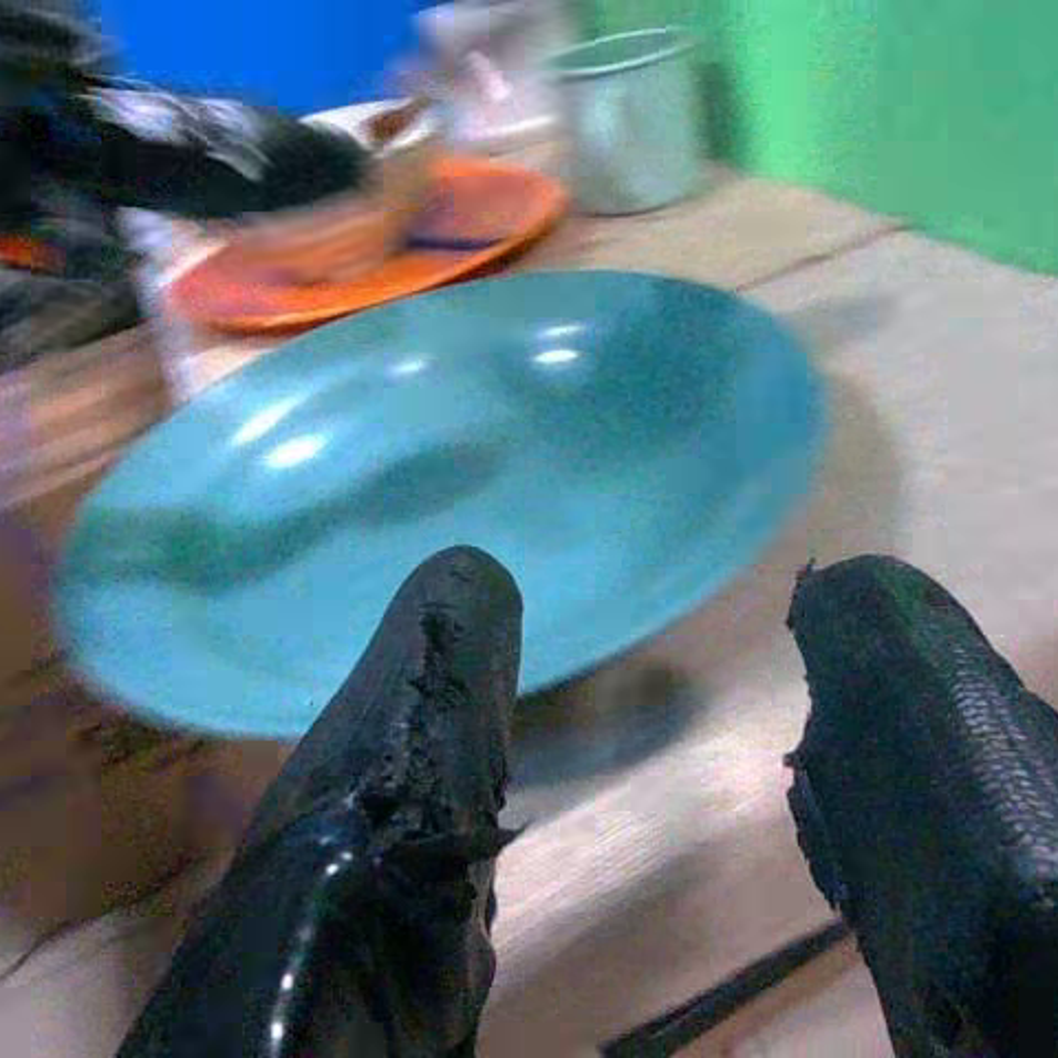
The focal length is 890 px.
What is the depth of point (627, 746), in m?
0.206
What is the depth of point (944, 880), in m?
0.064
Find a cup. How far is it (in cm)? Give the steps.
Location: (627, 93)
Edge pixels: (569, 132), (697, 111)
Span in the image = sqrt((697 - 569)**2 + (132 - 111)**2) = 130 px
Physical span ~ 6.7 cm
Depth = focal length * physical span / span in the image = 890 * 6.7 / 130 = 45.9 cm
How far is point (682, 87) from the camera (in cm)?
45.2
